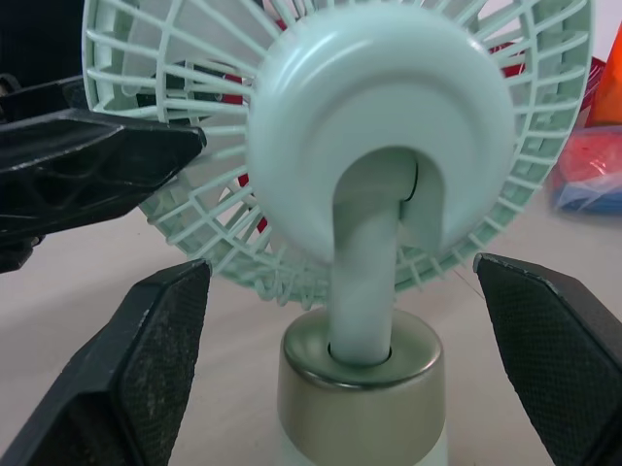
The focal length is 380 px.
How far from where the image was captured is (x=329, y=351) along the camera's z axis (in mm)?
112

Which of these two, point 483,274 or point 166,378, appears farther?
point 483,274

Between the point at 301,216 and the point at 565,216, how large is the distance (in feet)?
1.199

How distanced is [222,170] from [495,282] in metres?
0.076

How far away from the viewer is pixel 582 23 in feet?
0.297

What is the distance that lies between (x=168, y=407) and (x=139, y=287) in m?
0.023

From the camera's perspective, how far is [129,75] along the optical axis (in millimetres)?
93

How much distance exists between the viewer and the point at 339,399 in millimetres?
106

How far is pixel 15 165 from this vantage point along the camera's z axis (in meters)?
0.075

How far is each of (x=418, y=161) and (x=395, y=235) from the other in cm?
2.2

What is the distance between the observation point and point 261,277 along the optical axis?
0.410 ft

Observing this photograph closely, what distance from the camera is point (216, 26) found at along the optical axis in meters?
0.086

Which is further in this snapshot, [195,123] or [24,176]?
[195,123]

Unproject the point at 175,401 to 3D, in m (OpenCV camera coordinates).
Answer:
(-0.026, 0.032, 0.071)

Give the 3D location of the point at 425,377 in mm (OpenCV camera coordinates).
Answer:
(33, 43, 111)

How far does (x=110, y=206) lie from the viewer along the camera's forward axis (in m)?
0.088
